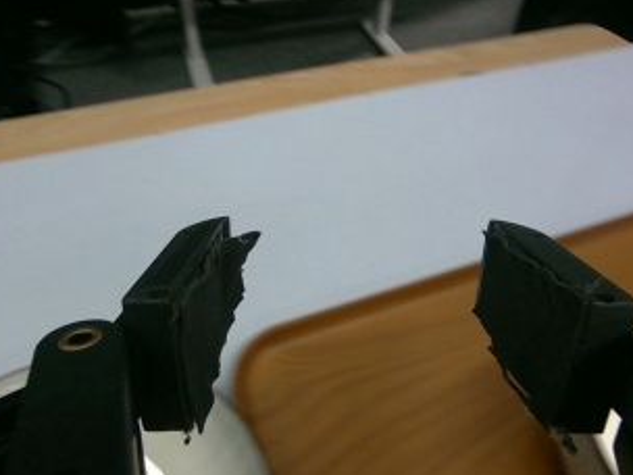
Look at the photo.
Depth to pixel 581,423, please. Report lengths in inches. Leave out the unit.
3.0
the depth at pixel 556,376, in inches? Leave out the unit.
3.0
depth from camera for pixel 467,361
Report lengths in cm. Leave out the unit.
25.7
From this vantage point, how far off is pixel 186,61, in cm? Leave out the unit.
163.8
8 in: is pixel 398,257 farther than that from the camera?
yes
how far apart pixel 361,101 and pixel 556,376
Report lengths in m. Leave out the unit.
0.394
